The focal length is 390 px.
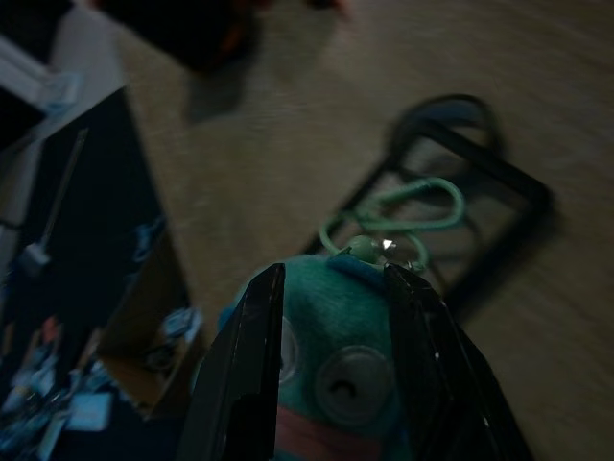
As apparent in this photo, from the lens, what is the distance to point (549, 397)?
0.423ft

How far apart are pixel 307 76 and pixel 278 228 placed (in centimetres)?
10.4

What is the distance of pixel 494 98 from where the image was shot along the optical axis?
0.178m

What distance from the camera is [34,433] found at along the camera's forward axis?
1.172 m

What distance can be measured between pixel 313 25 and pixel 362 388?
0.241 m

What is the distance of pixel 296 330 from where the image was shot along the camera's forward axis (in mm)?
117

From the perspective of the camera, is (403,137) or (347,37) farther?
(347,37)

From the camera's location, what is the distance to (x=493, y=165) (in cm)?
16.6

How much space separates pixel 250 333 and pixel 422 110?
0.514 ft

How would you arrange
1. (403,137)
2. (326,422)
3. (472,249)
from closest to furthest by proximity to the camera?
(326,422) < (472,249) < (403,137)

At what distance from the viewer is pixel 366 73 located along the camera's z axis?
8.79 inches

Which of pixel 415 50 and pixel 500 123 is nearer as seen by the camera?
pixel 500 123

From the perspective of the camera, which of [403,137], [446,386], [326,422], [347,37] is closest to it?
[446,386]

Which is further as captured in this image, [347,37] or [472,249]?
[347,37]

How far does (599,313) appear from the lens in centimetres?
13.1

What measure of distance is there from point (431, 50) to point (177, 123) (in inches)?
7.39

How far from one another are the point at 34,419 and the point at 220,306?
1382 mm

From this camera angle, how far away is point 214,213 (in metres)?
0.240

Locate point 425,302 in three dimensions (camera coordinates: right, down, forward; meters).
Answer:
(0.026, 0.016, 0.087)

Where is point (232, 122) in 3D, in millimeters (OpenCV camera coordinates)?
(-52, -74, 265)

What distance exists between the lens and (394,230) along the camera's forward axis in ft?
0.574

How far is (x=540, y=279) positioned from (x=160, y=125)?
0.279m

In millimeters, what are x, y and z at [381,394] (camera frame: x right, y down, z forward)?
(20, 45, 107)
